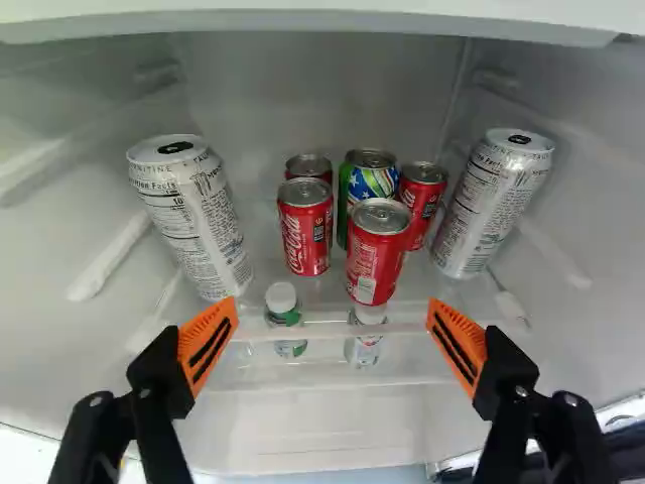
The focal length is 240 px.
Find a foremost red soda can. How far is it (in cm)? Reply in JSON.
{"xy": [375, 255], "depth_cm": 21.0}
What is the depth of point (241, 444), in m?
0.468
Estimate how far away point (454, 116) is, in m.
0.358
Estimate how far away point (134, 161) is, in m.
0.160
